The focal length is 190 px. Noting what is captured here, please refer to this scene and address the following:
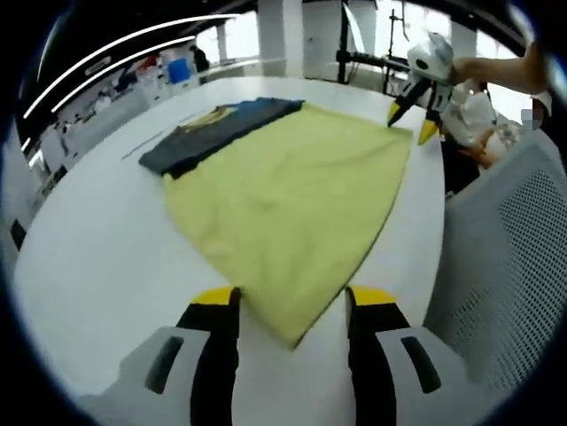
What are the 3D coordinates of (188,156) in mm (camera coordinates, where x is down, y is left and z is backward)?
(-76, 150, -238)

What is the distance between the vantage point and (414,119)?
0.360 m

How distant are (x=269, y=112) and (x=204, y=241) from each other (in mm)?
292

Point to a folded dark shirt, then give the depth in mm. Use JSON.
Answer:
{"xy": [217, 133], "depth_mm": 286}

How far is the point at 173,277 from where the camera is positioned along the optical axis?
0.413 ft

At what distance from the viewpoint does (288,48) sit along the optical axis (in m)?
2.958

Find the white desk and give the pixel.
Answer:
(97, 248)

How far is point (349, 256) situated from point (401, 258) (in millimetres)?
47

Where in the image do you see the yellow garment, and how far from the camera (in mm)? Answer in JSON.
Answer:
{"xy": [292, 191], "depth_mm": 187}

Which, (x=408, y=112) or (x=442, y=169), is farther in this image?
(x=408, y=112)

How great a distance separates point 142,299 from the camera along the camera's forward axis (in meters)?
0.108

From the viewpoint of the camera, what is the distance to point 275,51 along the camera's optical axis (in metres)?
3.098

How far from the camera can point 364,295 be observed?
0.089m

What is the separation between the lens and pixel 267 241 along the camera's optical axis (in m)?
0.148

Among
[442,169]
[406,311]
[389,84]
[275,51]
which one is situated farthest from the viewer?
[275,51]

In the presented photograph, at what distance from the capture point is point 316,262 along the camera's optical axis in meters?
0.135

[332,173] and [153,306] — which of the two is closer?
[153,306]

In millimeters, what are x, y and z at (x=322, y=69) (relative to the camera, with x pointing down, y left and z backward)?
(-3527, -799, -3784)

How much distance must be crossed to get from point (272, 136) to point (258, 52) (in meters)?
5.153

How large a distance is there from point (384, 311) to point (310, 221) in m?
0.101
